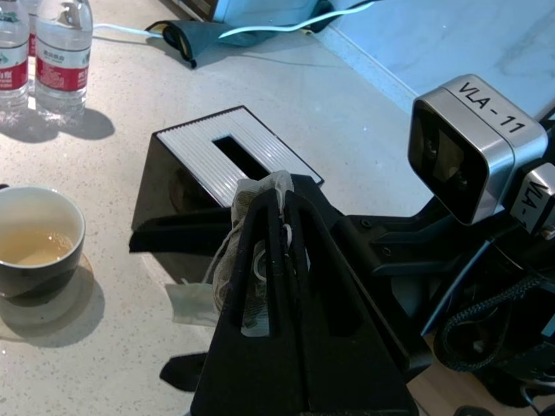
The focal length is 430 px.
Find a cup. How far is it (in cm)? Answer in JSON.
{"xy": [26, 220], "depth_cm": 40.8}
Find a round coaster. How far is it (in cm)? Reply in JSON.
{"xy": [15, 320], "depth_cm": 41.2}
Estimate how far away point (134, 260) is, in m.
0.494
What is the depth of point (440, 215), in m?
0.196
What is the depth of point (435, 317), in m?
0.201
